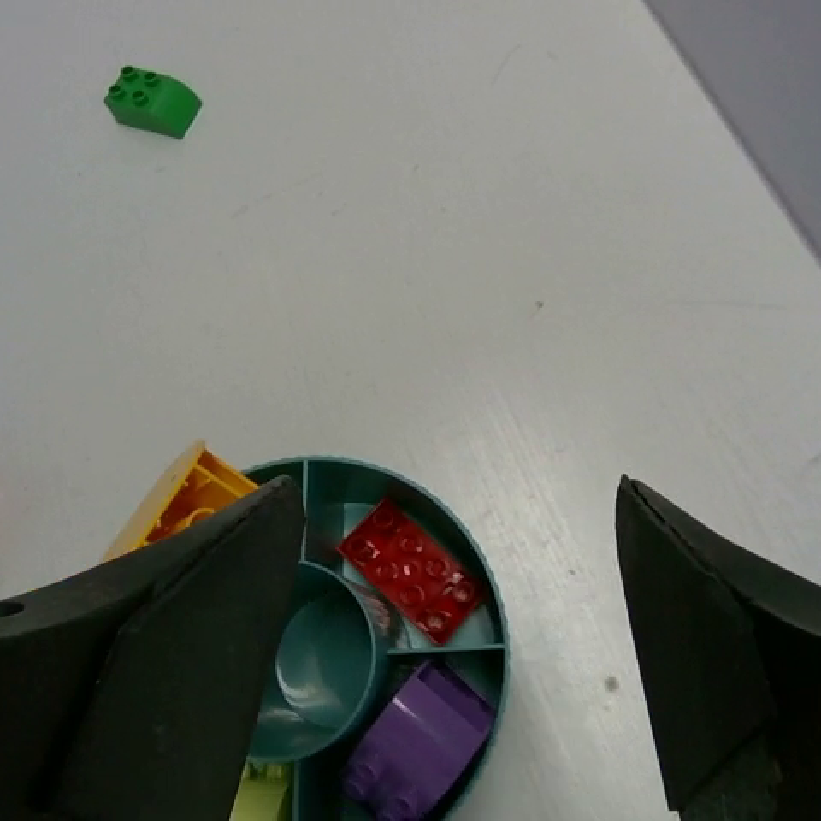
Q: For alignment with the lime green brick located at (149, 101), would you move the gripper left or right?
A) right
B) left
A: B)
Q: In the left-right direction, how far is the purple brick located at (435, 726) from the fingers?
A: 11 millimetres left
Q: Would moving the gripper 590 millimetres in its pointing direction leave it still before the lime green brick located at (149, 101)?
A) No
B) Yes
A: A)
